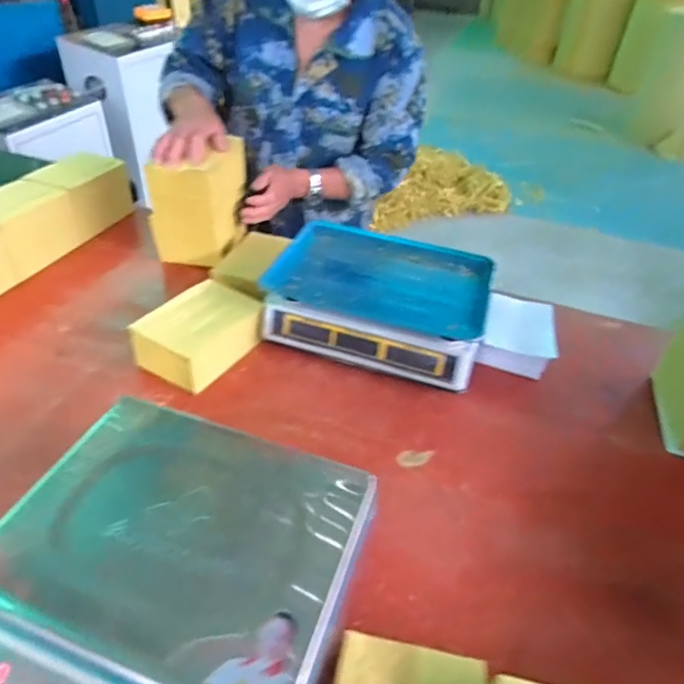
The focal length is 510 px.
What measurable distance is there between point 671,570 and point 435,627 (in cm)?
27.7

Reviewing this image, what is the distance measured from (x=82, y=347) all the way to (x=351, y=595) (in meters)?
0.530

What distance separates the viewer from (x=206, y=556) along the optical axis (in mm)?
441

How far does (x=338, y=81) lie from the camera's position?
3.165ft

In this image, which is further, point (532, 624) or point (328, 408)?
point (328, 408)

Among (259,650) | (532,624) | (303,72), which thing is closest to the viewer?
(259,650)

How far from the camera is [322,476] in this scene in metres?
0.495

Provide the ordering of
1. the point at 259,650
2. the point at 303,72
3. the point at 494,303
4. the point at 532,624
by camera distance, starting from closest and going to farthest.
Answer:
the point at 259,650, the point at 532,624, the point at 494,303, the point at 303,72

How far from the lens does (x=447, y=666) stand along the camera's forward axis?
0.434m

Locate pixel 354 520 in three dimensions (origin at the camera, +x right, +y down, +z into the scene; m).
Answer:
(0.012, 0.164, 0.466)

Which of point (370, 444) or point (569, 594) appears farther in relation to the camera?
point (370, 444)

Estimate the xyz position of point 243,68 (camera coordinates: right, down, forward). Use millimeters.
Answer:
(-194, -538, 1000)

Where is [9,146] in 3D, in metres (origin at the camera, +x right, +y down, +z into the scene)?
(-1.091, -0.640, 1.664)

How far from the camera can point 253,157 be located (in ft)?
3.565

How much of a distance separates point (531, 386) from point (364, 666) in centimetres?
46.5

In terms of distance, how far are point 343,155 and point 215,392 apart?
24.06 inches

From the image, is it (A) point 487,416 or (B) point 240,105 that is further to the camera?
(B) point 240,105

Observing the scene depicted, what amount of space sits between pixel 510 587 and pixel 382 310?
390mm

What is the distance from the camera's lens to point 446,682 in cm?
42.6

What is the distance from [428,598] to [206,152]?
0.752 meters

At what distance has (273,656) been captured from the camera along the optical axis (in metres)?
0.374

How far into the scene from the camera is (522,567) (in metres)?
0.541

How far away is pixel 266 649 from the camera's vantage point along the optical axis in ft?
1.236
